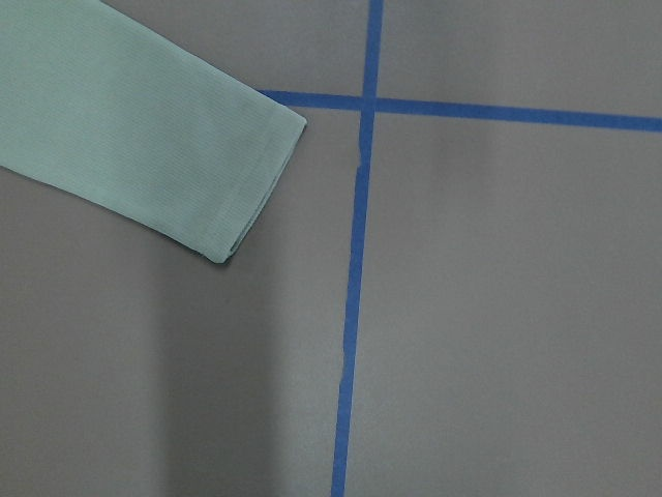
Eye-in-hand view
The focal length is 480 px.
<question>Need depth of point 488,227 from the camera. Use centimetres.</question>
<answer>Close to 36 cm.</answer>
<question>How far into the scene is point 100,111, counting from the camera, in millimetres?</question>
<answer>Around 347 mm.</answer>
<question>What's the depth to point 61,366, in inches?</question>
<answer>About 14 in from the camera.</answer>
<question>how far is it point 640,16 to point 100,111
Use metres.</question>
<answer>I get 0.40 m.</answer>
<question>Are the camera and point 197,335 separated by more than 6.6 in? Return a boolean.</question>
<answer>true</answer>
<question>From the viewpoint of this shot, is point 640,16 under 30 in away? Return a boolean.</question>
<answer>true</answer>
